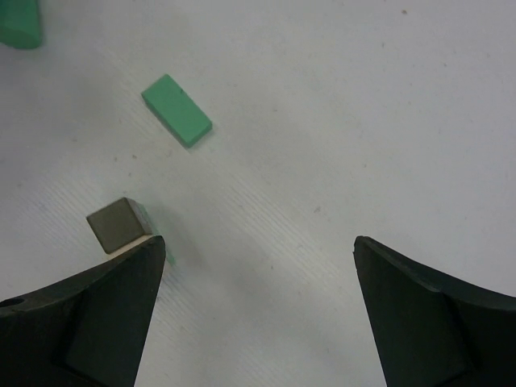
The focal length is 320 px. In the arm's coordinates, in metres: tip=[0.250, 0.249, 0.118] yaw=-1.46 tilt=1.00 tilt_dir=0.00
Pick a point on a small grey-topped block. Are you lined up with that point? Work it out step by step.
Small grey-topped block: pixel (118, 223)
Going straight down, the gripper lands at: (238, 235)
Offset right in the picture ≈ -0.084 m
Offset up in the picture ≈ 0.008 m
Picture right, in the arm's axes = (cos(yaw), sin(yaw)) = (cos(-1.46), sin(-1.46)) = (0.111, -0.994)
Picture up, in the arm's axes = (-sin(yaw), cos(yaw)) = (0.994, 0.111)
Move = offset right × picture right + offset up × picture up = -0.084 × (0.111, -0.994) + 0.008 × (0.994, 0.111) = (-0.001, 0.084) m
New position = tip + move = (0.250, 0.249) + (-0.001, 0.084) = (0.249, 0.333) m
Distance to move = √((-0.001)² + 0.084²) = 0.084 m
Lined up (within 0.02 m)? 0.084 ≥ 0.02, so no
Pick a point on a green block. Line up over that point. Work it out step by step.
Green block: pixel (165, 98)
Going straight down, the gripper lands at: (238, 235)
Offset right in the picture ≈ -0.064 m
Offset up in the picture ≈ 0.116 m
Picture right, in the arm's axes = (cos(yaw), sin(yaw)) = (cos(-1.46), sin(-1.46)) = (0.111, -0.994)
Picture up, in the arm's axes = (-sin(yaw), cos(yaw)) = (0.994, 0.111)
Move = offset right × picture right + offset up × picture up = -0.064 × (0.111, -0.994) + 0.116 × (0.994, 0.111) = (0.108, 0.076) m
New position = tip + move = (0.250, 0.249) + (0.108, 0.076) = (0.358, 0.325) m
Distance to move = √(0.108² + 0.076²) = 0.132 m
Lined up already (within 0.02 m)? 0.132 ≥ 0.02, so no
